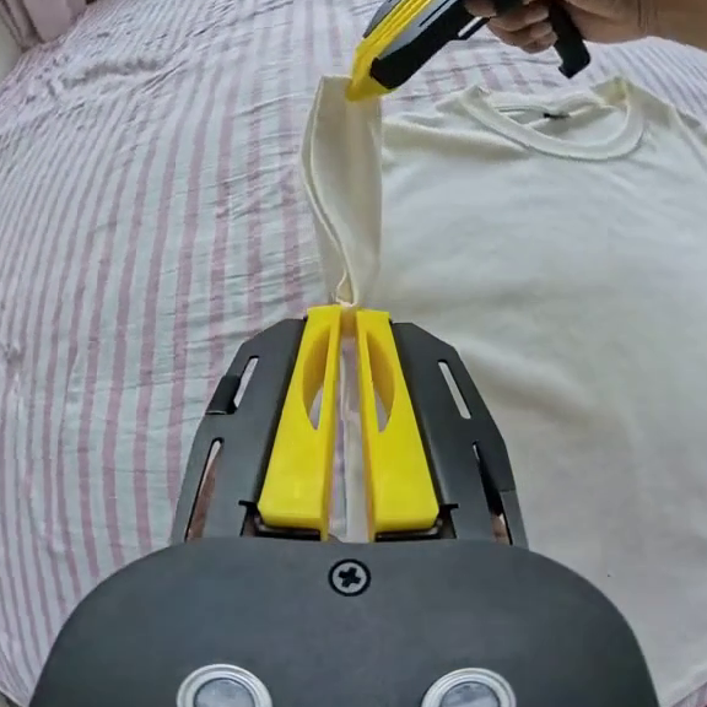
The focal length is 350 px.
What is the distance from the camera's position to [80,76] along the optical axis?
0.49m

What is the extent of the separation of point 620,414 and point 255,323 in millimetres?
322

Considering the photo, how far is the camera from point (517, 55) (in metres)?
0.34

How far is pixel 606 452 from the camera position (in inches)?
9.05

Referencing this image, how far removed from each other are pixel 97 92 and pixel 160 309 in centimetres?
61.6

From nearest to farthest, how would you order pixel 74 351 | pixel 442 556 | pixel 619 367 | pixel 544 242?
pixel 442 556 < pixel 619 367 < pixel 544 242 < pixel 74 351

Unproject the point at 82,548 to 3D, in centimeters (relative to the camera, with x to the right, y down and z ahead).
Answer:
(-27.7, 21.6, 26.5)

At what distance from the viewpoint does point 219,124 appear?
36.9 centimetres

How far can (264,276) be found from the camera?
1.026 feet

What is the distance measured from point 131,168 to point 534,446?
1.844 feet

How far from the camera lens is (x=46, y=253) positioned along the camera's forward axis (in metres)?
0.36

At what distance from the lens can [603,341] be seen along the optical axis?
0.815 feet

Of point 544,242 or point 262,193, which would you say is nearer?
point 544,242

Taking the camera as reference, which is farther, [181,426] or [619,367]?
[181,426]

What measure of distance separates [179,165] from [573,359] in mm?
480

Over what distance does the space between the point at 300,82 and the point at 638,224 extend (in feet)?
1.46

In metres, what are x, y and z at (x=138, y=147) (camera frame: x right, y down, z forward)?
(-0.312, -0.289, 0.381)

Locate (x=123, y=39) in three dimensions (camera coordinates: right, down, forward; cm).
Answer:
(-58.8, -77.9, 51.5)

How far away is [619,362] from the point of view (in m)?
0.24

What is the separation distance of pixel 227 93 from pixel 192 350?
376 millimetres

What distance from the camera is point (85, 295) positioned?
330mm

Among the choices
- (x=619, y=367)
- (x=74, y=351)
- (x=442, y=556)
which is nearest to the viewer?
(x=442, y=556)
